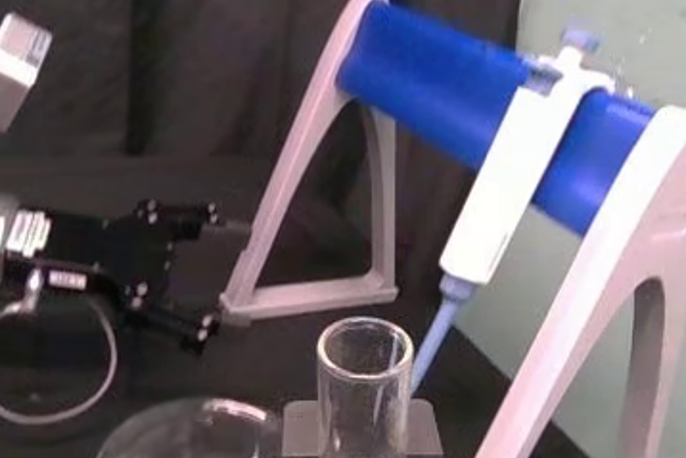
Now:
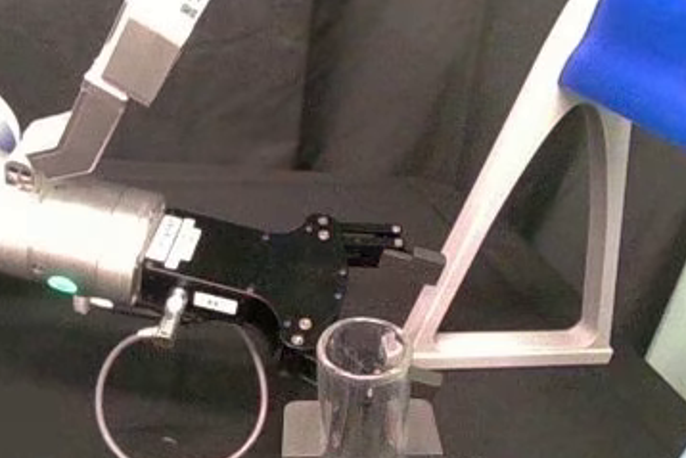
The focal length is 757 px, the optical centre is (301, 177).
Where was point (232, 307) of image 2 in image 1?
[82, 282]
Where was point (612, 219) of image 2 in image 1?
[387, 186]
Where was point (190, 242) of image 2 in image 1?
[42, 232]
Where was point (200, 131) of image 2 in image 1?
[34, 124]
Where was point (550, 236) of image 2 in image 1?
[358, 198]
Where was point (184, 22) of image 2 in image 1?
[31, 68]
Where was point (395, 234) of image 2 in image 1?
[211, 211]
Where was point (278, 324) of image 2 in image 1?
[120, 292]
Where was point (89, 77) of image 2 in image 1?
out of view
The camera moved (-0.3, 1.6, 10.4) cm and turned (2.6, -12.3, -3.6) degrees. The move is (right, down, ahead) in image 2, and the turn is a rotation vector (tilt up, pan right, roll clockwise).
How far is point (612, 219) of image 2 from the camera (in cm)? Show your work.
Match in image 1: (387, 186)
Lens distortion: small
Without the rotation = (387, 186) rotated by (-2.6, 12.3, 3.6) degrees = (557, 233)
Disparity in x = 557 - 612 = -55 px
Pixels from centre = 557 - 301 = 256 px
Depth = (focal length × move right - pixels from centre × move ahead) / disparity = (757 × (-0.3) - 256 × 10.4) / (-55) = (-227.1 - 2662.4) / (-55) = -2889.5 / (-55) = 52.5 cm
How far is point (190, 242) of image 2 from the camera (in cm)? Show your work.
Match in image 1: (42, 232)
Lens distortion: small
Without the rotation = (42, 232) rotated by (-2.6, 12.3, 3.6) degrees = (209, 253)
Disparity in x = 209 - 190 = 19 px
Pixels from centre = 209 - 301 = -92 px
Depth = (focal length × move right - pixels from centre × move ahead) / disparity = (757 × (-0.3) - (-92) × 10.4) / 19 = (-227.1 - (-956.8)) / 19 = 729.7 / 19 = 38.4 cm
